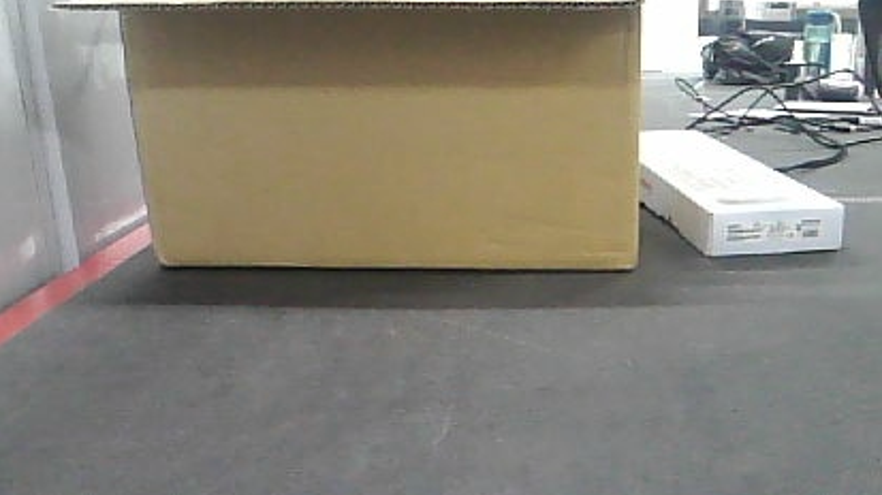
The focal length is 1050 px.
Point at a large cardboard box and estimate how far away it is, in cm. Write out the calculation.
Location: (323, 126)
Edge pixels: (137, 130), (637, 130)
Size in pixels = 637 - 137 = 500 px
True size ≈ 43.9 cm
Depth = focal length * true size / size in pixels = 1050 * 43.9 / 500 = 92.2 cm
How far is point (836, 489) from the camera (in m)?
0.55
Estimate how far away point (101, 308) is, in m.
0.87
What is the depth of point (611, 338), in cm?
79.7
